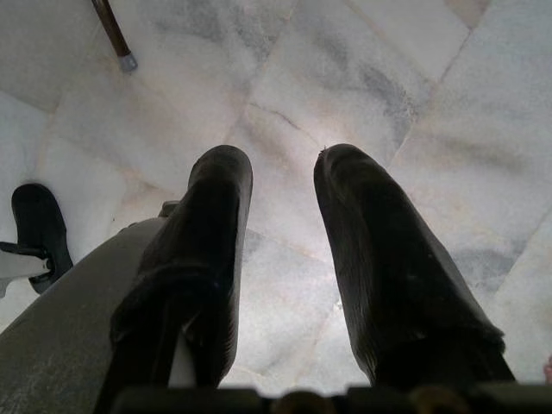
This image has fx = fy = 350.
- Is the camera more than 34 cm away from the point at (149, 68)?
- yes
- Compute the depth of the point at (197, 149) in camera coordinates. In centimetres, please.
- 61.5 cm
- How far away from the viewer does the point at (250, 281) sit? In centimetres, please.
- 65.0 cm
